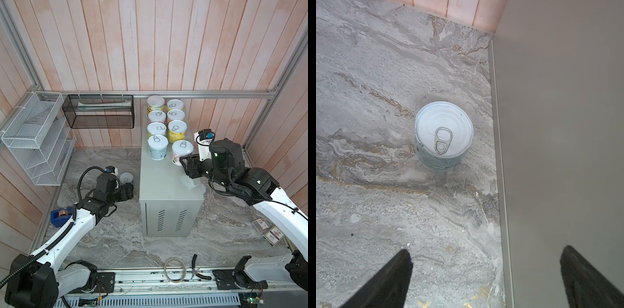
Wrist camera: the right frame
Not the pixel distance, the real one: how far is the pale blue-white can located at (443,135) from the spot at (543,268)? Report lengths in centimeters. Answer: Around 18 cm.
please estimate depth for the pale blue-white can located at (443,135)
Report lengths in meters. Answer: Around 0.22 m.
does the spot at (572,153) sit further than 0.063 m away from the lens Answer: Yes.
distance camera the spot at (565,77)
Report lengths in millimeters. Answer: Around 163 mm.
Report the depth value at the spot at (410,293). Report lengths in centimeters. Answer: Around 21 cm.
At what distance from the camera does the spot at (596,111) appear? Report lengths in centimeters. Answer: Around 13 cm.
